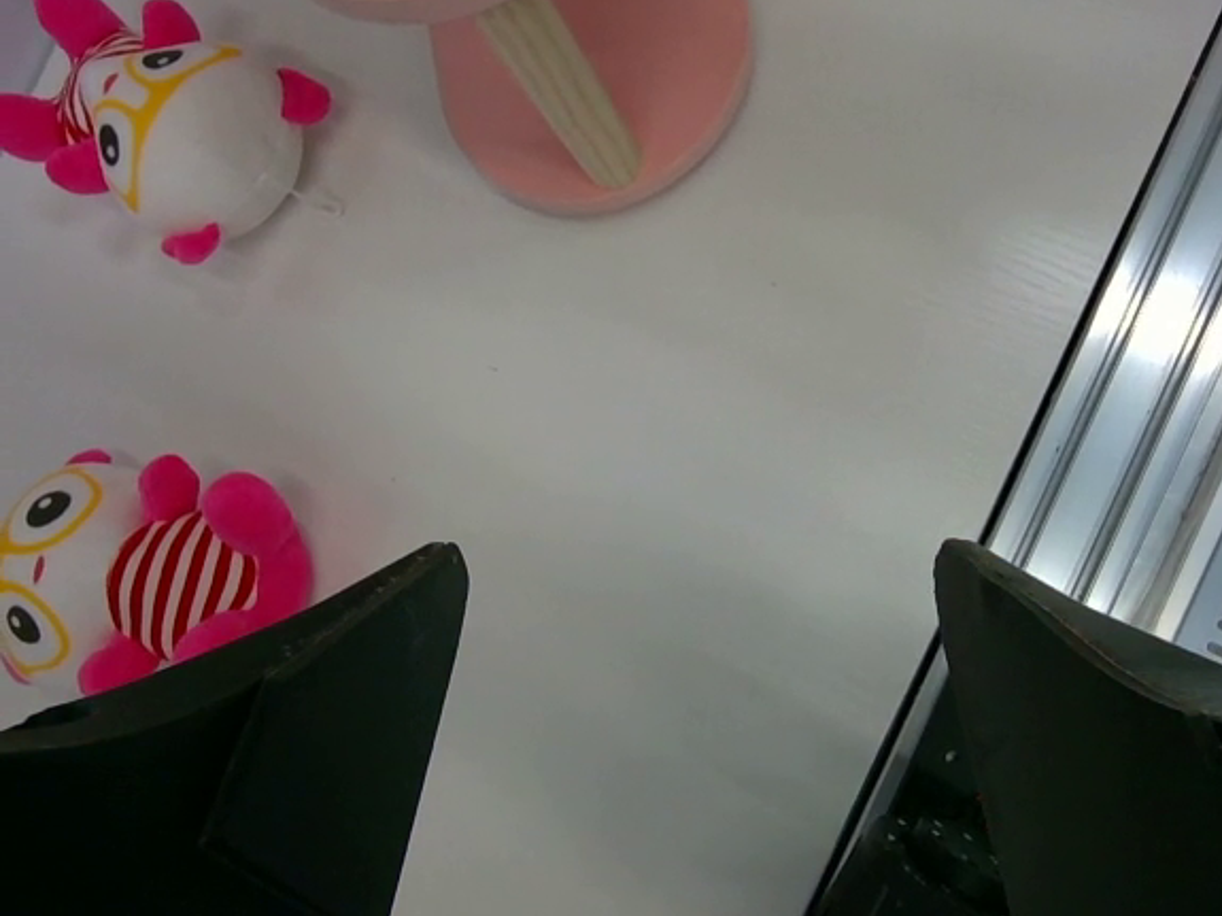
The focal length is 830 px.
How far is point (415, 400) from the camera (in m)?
0.474
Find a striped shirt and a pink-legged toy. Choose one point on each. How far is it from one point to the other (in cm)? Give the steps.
Striped shirt: at (177, 574), depth ≈ 42.4 cm
Pink-legged toy: at (134, 572), depth ≈ 42.2 cm
Difference across the image ≈ 2.1 cm
Depth difference = 42.4 - 42.2 = 0.2 cm
Distance = √(difference across the image² + depth difference²) = √(2.1² + 0.2²) = 2.1 cm
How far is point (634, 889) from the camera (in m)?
0.413
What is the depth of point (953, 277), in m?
0.411
